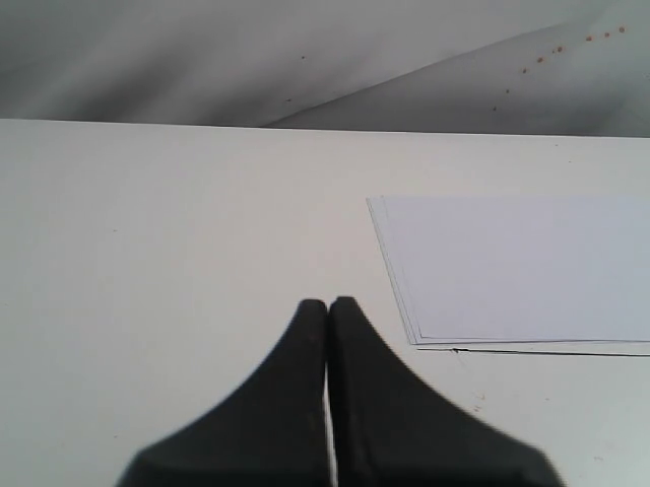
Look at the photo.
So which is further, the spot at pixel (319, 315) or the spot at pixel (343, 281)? The spot at pixel (343, 281)
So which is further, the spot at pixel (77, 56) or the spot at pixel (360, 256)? The spot at pixel (77, 56)
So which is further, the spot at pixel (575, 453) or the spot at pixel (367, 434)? The spot at pixel (575, 453)
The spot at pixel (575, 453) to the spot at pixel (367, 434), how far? Around 12.1 inches
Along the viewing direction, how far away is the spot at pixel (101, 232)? Around 18.2 inches
